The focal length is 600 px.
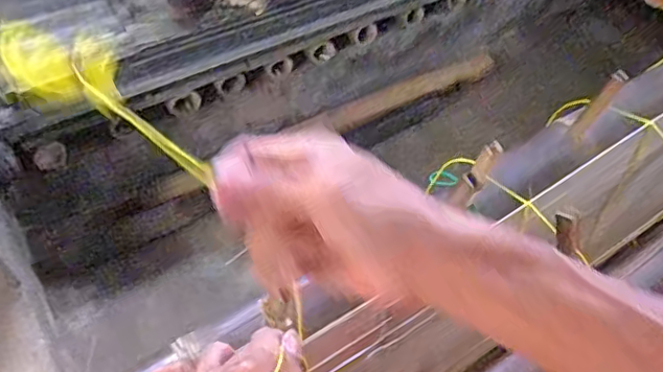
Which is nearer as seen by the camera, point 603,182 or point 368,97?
point 603,182

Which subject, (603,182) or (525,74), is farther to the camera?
(525,74)

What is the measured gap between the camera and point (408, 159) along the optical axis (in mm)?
1720

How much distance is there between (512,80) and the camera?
175.6 cm

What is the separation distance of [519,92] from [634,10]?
1.984 feet

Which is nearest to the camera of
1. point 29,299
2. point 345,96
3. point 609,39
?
point 29,299

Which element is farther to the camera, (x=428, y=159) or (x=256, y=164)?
(x=428, y=159)

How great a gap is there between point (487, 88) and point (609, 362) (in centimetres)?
155.9

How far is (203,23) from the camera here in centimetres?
133.8

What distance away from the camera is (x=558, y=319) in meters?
0.267

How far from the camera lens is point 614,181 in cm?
53.1

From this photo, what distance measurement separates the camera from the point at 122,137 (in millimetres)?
1391

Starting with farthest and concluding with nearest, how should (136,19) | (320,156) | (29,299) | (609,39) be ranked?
1. (609,39)
2. (136,19)
3. (29,299)
4. (320,156)

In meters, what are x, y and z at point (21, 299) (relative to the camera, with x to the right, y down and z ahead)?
(-0.567, 0.208, 1.128)

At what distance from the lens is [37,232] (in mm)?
1331

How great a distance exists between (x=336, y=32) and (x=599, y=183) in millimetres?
1095

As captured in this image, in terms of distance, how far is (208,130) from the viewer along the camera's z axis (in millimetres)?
1494

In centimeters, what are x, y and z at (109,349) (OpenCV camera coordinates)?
(-49.1, 36.2, 135.5)

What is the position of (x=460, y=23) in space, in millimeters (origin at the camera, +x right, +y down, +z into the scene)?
(366, -461, 1676)

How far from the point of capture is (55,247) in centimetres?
134.0

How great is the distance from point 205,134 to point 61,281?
0.464 metres

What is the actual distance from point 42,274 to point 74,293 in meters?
0.077

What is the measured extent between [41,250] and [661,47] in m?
1.998
